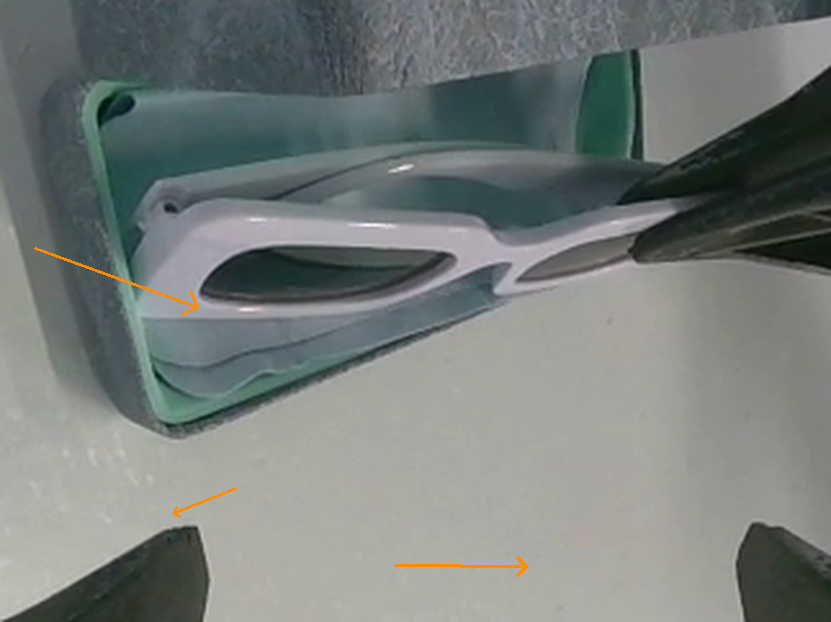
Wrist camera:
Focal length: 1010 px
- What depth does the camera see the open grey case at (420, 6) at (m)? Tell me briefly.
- Estimated at 0.126 meters.
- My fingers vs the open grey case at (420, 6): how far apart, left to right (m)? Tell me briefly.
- 0.005 meters left to line up with the open grey case at (420, 6).
